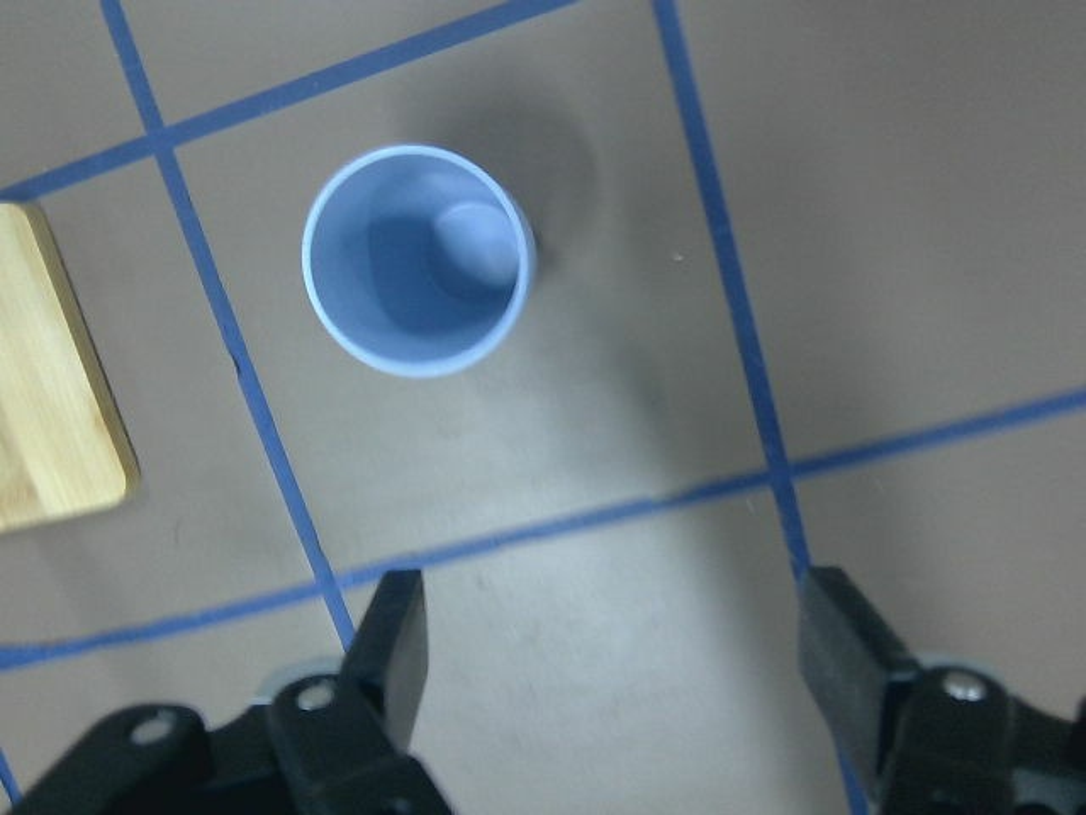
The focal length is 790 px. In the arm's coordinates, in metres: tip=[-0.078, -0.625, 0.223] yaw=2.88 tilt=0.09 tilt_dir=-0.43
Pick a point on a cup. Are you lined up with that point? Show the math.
Cup: at (416, 241)
Where the gripper would land: (632, 394)
Offset right in the image ≈ -0.099 m
Offset up in the image ≈ 0.074 m
Image right, in the arm's axes = (cos(yaw), sin(yaw)) = (cos(2.88), sin(2.88)) = (-0.966, 0.259)
Image up, in the arm's axes = (-sin(yaw), cos(yaw)) = (-0.259, -0.966)
Move = offset right × image right + offset up × image up = -0.099 × (-0.966, 0.259) + 0.074 × (-0.259, -0.966) = (0.076, -0.097) m
New position = tip + move = (-0.078, -0.625) + (0.076, -0.097) = (-0.002, -0.722) m
Distance to move = √(0.076² + (-0.097)²) = 0.123 m
Lined up (within 0.02 m)? 0.123 ≥ 0.02, so no
